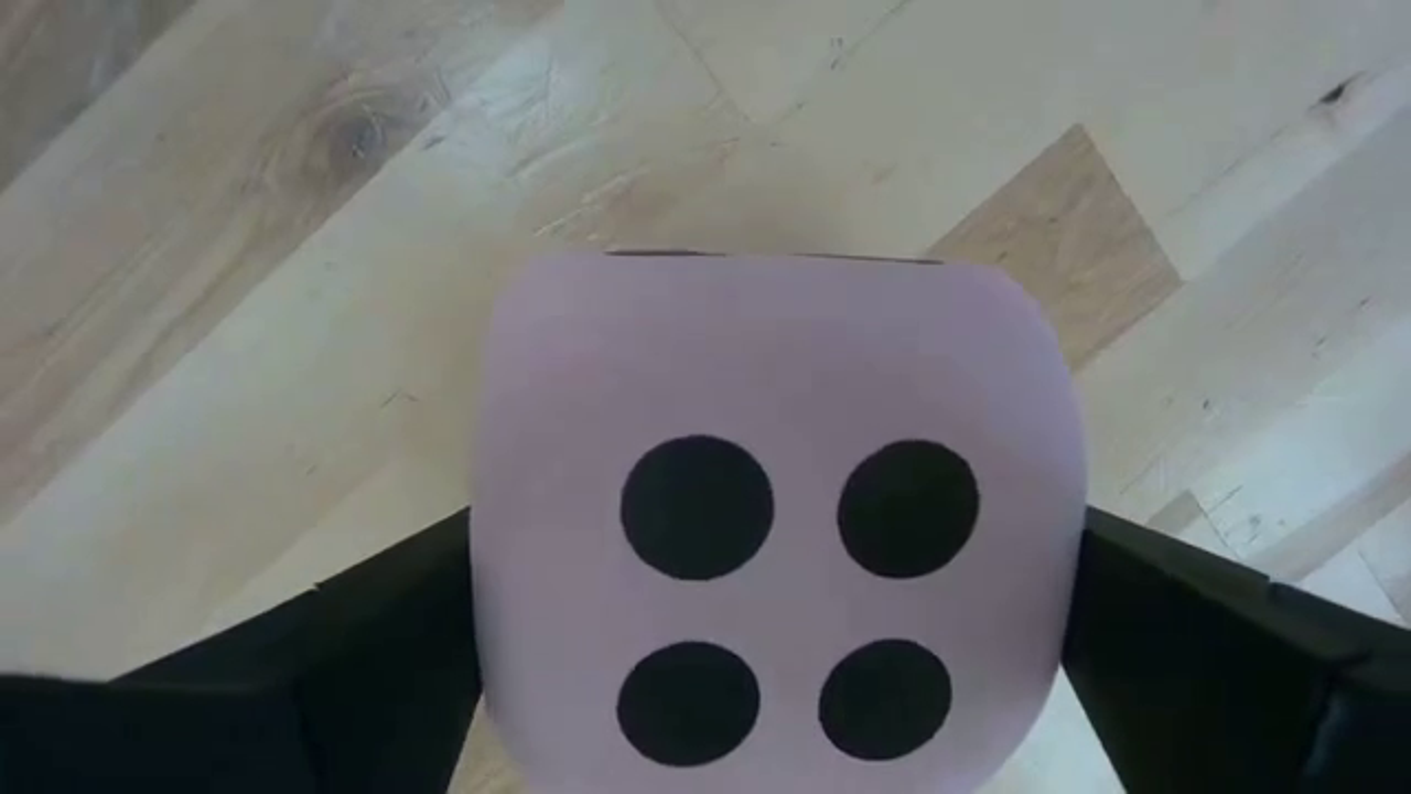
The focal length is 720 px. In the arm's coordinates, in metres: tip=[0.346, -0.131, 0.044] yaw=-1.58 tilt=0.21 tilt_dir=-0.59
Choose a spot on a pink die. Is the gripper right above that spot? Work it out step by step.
Pink die: pixel (781, 484)
Where the gripper would land: (776, 528)
Offset right in the picture ≈ -0.005 m
Offset up in the picture ≈ 0.015 m
Picture right, in the arm's axes = (cos(yaw), sin(yaw)) = (cos(-1.58), sin(-1.58)) = (-0.009, -1.000)
Picture up, in the arm's axes = (-sin(yaw), cos(yaw)) = (1.000, -0.009)
Move = offset right × picture right + offset up × picture up = -0.005 × (-0.009, -1.000) + 0.015 × (1.000, -0.009) = (0.015, 0.005) m
Target = tip + move = (0.346, -0.131) + (0.015, 0.005) = (0.361, -0.126) m
Distance to move = √(0.015² + 0.005²) = 0.016 m
Lined up (within 0.02 m)? 0.016 < 0.02, so yes
